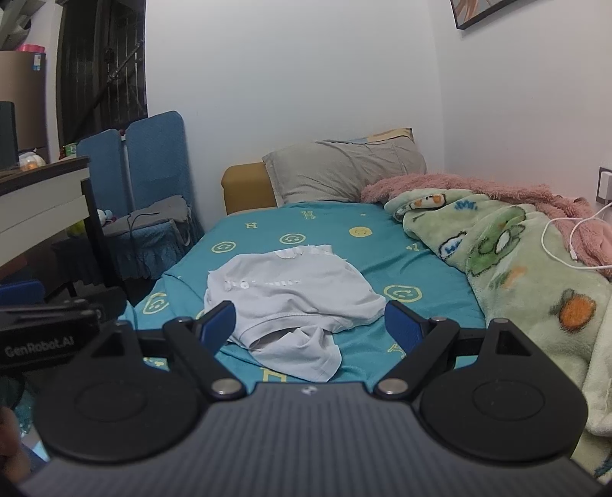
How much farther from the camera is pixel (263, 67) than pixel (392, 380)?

Estimated 112.0 cm.

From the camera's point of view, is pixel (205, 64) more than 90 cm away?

yes

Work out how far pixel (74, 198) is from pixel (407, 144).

Roughly 131.0 cm in a straight line.

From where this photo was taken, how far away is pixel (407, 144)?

118.4 cm or so.

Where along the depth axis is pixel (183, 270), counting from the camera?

Somewhere near 66.6 cm.

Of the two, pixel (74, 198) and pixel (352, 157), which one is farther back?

The farther one is pixel (352, 157).

